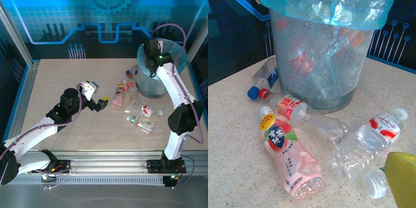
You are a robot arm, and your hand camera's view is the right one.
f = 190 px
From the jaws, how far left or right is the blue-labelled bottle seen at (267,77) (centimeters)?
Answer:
Roughly 7 cm to the left.
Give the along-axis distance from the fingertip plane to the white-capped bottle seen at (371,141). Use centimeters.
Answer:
20 cm ahead.
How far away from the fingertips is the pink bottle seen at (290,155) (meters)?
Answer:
The fingertips are 0.24 m from the pink bottle seen at (290,155).
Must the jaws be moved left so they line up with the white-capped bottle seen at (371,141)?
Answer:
no
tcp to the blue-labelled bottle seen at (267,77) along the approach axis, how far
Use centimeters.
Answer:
42 cm.
